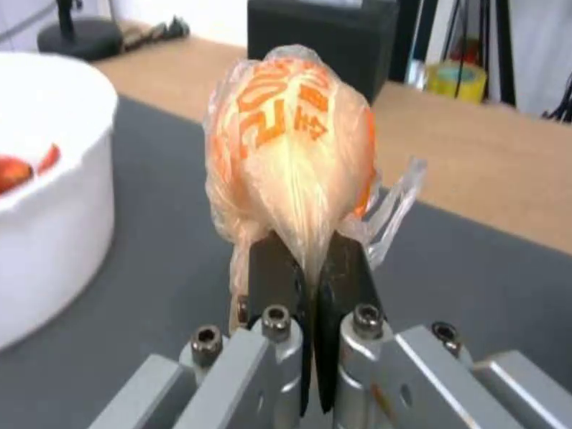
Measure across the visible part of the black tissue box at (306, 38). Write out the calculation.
Physical span ≈ 21.4 cm
Edges: (247, 30), (392, 50)
Apparent span = √((392 - 247)² + (50 - 30)²) = 146 px
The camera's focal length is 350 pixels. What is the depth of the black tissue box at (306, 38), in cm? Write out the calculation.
Depth = focal length × physical span / apparent span = 350 × 21.4 / 146 = 51.3 cm
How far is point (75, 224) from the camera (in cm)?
23.4
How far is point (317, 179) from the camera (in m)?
0.11
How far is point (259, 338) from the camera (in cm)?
7.9
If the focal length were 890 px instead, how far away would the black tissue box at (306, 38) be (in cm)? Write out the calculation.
Depth = focal length × physical span / apparent span = 890 × 21.4 / 146 = 130.5 cm
